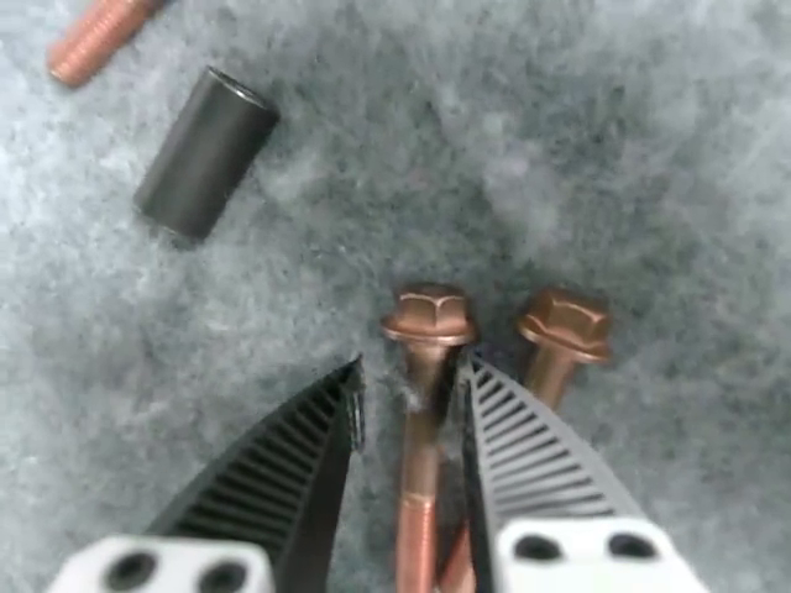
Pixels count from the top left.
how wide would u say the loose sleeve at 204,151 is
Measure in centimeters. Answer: 1.8
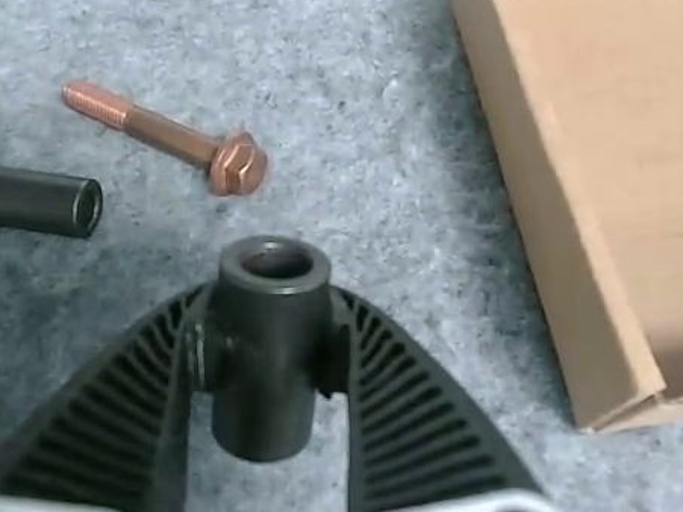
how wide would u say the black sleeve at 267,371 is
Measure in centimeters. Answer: 2.5
